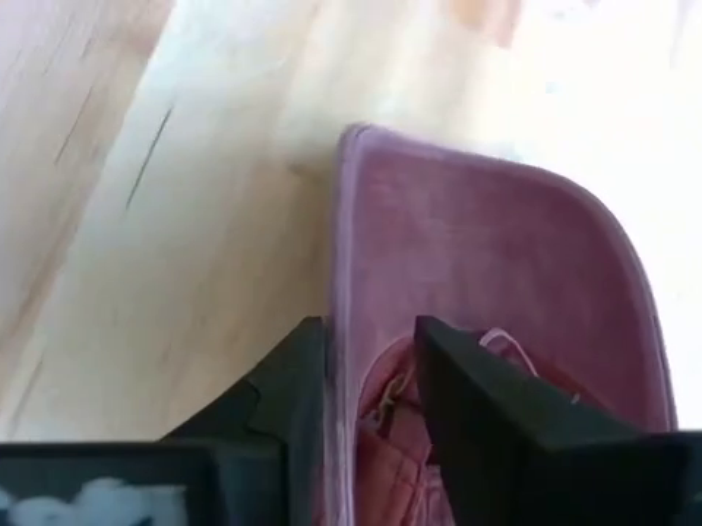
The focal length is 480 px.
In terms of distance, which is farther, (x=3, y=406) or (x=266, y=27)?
(x=266, y=27)

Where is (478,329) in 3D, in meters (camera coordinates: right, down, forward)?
(0.048, 0.025, 0.183)

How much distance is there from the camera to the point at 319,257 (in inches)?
6.96

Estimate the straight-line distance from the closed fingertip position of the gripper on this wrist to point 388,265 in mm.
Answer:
63

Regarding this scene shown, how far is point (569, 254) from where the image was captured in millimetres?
200

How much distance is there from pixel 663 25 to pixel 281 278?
9.90 inches

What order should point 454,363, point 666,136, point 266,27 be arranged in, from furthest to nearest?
point 666,136, point 266,27, point 454,363

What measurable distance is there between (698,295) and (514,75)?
165 millimetres

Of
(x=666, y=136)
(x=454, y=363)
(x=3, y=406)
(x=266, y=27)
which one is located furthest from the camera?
(x=666, y=136)

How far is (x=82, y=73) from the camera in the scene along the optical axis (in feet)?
0.478

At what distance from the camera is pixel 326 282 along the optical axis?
177 mm

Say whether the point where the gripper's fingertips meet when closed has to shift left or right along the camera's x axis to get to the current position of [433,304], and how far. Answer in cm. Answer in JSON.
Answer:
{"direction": "right", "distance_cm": 2.4}

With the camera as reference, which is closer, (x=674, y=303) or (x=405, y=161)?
(x=405, y=161)

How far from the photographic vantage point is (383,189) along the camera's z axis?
17.2 cm

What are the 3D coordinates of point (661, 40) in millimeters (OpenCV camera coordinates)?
(167, -120, 259)

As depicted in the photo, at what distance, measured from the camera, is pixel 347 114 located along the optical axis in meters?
0.183

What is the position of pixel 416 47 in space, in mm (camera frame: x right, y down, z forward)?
(27, -89, 196)

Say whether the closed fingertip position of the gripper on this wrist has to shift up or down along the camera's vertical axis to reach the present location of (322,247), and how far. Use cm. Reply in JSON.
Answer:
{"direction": "up", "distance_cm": 2.4}

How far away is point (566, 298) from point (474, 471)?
14.0 cm

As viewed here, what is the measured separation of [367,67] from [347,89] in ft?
0.044

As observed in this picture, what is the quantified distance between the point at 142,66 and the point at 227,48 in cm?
3.0

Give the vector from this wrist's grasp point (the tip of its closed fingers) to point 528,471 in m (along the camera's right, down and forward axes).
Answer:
(0.016, 0.007, -0.051)

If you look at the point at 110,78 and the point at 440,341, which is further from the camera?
the point at 110,78

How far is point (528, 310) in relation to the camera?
19.0 centimetres

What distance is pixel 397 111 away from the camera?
19.2 cm

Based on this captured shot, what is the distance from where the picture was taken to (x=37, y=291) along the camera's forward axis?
0.140 m

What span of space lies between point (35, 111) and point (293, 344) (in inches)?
4.62
